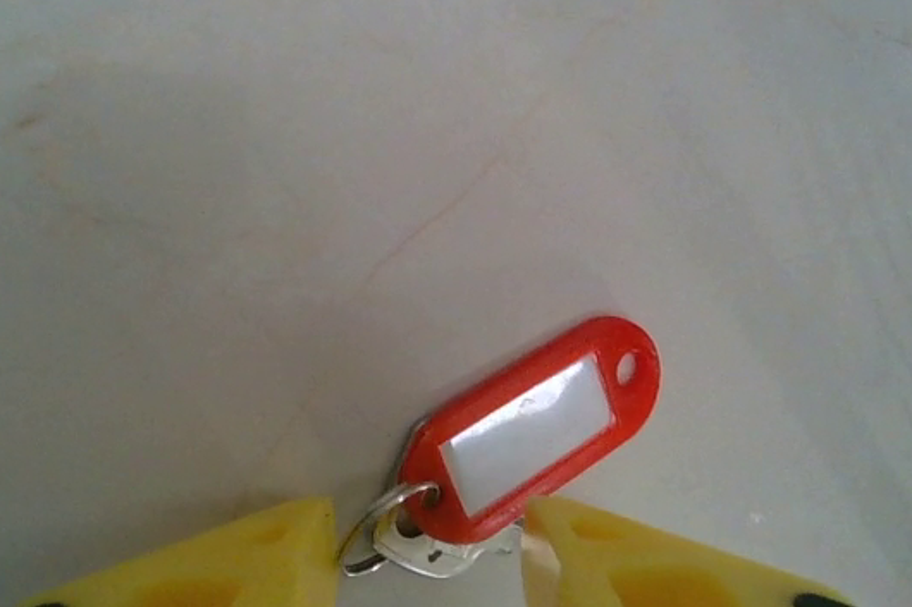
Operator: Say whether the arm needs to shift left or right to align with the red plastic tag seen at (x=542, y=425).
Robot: Right.
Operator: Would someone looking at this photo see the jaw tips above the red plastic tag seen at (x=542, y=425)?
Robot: No.
